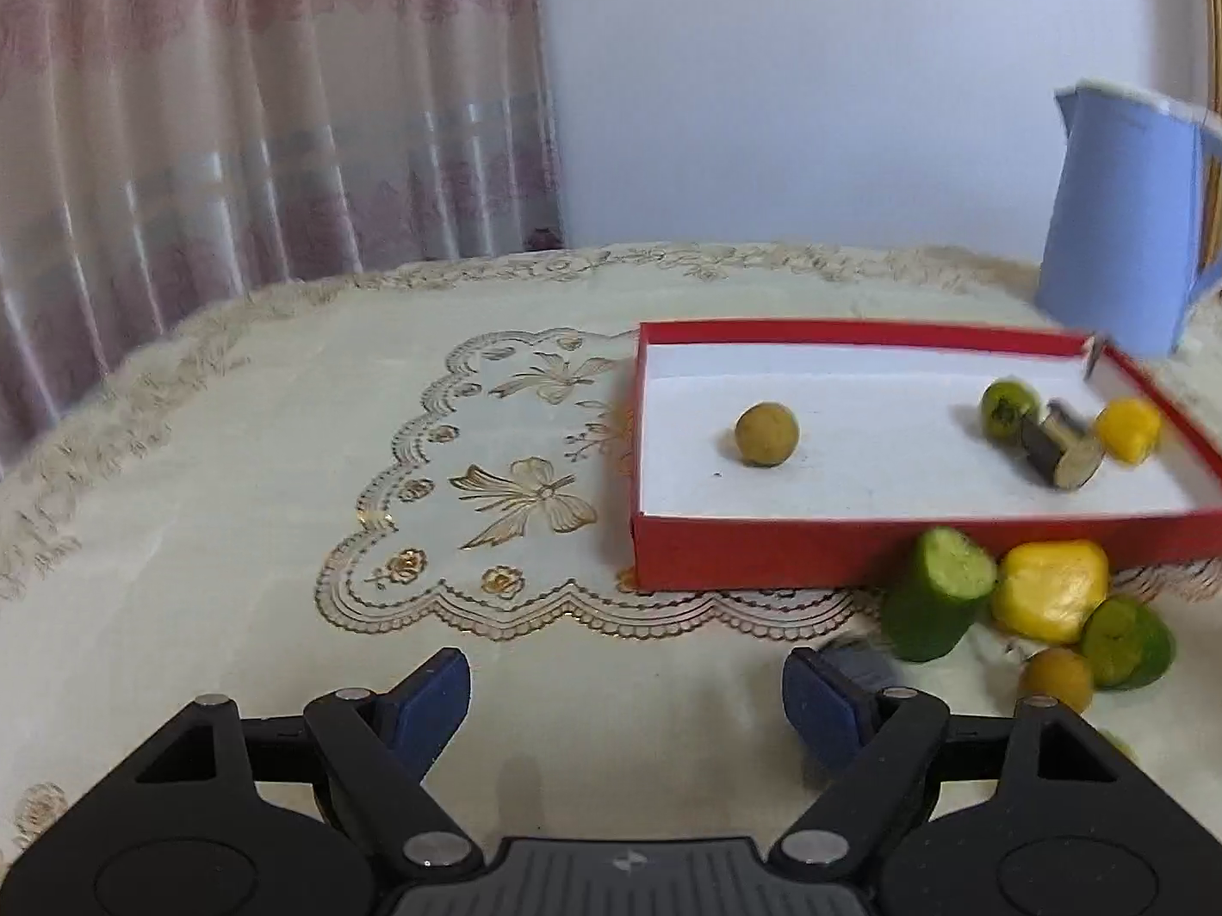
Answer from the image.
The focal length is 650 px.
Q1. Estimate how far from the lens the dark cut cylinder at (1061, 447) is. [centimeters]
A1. 25.7 cm

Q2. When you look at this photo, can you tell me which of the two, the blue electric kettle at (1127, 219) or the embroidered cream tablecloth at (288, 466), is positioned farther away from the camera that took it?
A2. The blue electric kettle

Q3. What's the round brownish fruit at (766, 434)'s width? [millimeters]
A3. 30 mm

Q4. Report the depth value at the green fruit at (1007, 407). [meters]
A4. 0.287 m

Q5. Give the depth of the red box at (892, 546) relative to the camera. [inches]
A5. 8.4 in

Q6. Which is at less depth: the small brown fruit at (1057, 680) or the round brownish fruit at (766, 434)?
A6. The small brown fruit

